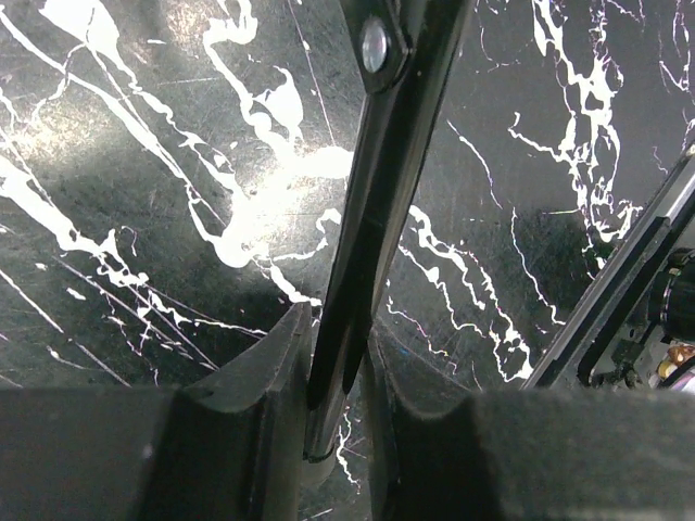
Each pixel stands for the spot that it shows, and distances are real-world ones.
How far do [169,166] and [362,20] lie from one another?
9.0 centimetres

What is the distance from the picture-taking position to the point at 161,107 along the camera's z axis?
0.425 ft

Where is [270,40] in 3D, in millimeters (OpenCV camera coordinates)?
(-23, -75, 142)

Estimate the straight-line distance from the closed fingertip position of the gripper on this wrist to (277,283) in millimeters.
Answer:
25

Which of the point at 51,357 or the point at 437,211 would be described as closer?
the point at 51,357

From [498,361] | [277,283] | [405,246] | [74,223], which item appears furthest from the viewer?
[498,361]

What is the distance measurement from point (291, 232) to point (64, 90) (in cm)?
8.0

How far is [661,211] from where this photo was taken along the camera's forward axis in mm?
290

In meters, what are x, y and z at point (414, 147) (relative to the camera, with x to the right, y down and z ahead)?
(0.013, -0.020, 0.071)

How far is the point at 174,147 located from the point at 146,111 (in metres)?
0.013

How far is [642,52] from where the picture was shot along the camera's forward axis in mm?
245

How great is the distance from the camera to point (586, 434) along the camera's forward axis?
32mm

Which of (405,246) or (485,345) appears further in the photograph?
(485,345)

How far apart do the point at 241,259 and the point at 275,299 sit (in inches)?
0.79

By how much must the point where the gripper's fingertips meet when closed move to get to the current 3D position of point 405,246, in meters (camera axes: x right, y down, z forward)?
(0.030, -0.026, 0.035)

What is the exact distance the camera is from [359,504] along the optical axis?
0.648 feet

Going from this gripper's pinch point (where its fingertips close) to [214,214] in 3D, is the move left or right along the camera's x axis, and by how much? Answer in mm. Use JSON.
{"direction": "left", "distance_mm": 40}

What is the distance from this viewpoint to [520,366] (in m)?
0.240

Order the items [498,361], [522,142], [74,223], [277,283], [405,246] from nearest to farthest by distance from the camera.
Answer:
[74,223]
[277,283]
[405,246]
[522,142]
[498,361]

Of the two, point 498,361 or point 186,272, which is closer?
point 186,272

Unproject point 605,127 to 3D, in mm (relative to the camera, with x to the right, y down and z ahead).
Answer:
(152, -78, 240)

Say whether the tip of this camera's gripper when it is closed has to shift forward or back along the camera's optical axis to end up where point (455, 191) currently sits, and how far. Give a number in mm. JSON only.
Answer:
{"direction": "forward", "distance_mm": 44}

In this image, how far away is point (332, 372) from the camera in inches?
4.25

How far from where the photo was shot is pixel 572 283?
0.250 meters

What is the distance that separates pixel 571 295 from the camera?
25.3cm

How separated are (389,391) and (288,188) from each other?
96 millimetres

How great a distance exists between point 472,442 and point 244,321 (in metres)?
0.130
